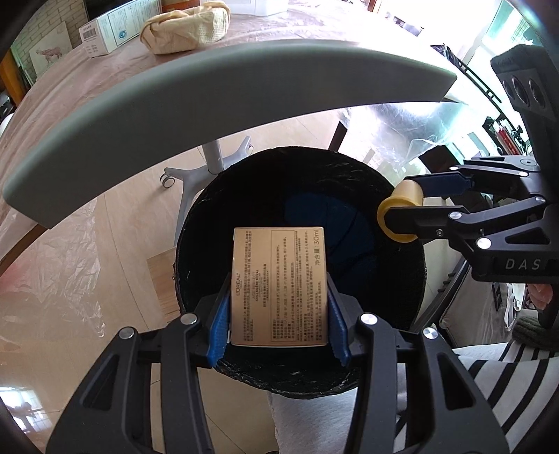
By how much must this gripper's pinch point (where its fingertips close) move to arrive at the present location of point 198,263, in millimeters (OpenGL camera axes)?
(-67, 5, -41)

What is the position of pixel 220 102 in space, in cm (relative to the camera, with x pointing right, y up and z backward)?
(-2.0, 4.4, -6.4)

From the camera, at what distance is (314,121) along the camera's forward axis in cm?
114.5

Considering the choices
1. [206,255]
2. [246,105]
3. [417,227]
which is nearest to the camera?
[246,105]

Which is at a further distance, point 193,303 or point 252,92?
point 193,303

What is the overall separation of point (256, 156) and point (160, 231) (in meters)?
0.782

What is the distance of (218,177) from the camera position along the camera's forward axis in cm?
17.9

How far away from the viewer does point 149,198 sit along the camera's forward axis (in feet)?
2.801

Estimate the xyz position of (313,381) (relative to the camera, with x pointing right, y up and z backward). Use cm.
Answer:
(2.9, -12.6, -14.3)

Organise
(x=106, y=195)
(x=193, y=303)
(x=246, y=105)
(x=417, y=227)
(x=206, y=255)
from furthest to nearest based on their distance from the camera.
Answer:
(x=106, y=195)
(x=206, y=255)
(x=193, y=303)
(x=417, y=227)
(x=246, y=105)

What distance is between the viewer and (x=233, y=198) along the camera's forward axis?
0.196 metres

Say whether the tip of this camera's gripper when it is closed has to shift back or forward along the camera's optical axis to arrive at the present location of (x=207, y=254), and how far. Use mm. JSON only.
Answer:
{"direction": "forward", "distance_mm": 52}

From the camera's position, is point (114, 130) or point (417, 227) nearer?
point (114, 130)

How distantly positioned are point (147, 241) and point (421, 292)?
0.926 metres

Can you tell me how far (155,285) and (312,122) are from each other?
1.157 m

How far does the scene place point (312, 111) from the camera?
0.294ft

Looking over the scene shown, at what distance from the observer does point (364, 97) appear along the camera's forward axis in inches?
3.65

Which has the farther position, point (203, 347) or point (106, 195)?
point (106, 195)

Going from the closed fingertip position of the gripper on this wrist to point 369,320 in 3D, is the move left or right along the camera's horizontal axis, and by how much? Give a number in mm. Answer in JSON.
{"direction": "right", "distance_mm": 34}

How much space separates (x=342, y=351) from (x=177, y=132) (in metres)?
0.097

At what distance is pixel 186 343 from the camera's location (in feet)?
0.194

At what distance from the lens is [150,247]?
0.780 metres

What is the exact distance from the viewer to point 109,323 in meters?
0.647

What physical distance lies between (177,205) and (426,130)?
911mm

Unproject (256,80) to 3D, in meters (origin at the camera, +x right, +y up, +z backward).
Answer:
(-0.008, 0.052, -0.062)

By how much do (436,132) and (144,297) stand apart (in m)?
1.040

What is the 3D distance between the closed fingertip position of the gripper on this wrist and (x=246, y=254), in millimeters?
50
